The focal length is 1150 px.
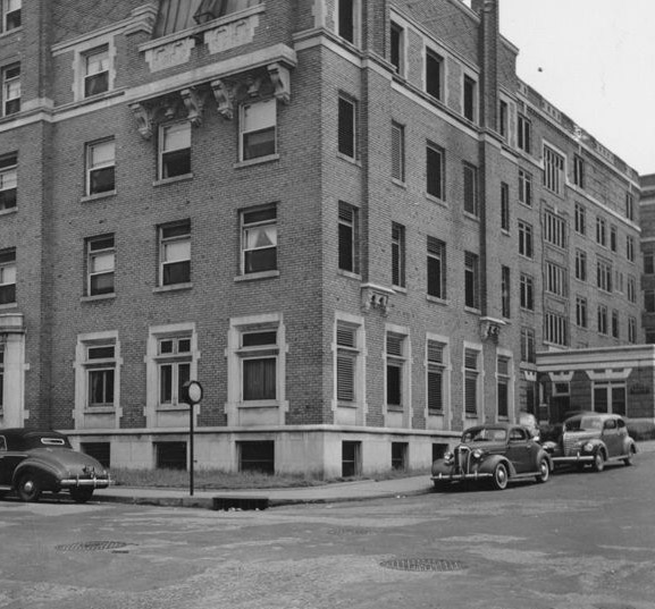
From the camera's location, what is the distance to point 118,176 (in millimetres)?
33587

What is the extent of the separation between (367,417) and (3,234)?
13370mm

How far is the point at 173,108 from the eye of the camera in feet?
105

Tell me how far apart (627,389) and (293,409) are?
27.1 meters

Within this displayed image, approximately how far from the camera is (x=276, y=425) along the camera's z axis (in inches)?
1166

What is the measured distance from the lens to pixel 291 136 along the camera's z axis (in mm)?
29987

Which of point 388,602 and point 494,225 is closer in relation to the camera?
point 388,602

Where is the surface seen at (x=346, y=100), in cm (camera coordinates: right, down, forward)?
(53, -556, 3100)

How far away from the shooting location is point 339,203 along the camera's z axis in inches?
1205

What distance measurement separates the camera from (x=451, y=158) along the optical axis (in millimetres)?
37143

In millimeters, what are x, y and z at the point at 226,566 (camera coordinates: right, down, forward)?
(-1139, 2917, 13016)

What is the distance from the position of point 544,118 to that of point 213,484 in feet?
101

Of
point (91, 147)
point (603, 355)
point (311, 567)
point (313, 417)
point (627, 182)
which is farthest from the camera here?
point (627, 182)

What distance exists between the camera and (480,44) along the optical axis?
130 ft

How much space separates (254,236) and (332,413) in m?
5.20

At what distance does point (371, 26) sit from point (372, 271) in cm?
686

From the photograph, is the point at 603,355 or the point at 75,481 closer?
the point at 75,481

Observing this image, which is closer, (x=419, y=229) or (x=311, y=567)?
(x=311, y=567)

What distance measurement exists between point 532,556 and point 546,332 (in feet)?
140

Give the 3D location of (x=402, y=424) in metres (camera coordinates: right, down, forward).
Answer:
(2.09, 3.38, 33.14)

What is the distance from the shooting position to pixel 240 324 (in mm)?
30616

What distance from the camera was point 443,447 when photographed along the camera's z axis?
117 feet

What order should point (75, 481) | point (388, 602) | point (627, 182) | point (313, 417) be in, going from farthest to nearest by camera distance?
point (627, 182), point (313, 417), point (75, 481), point (388, 602)
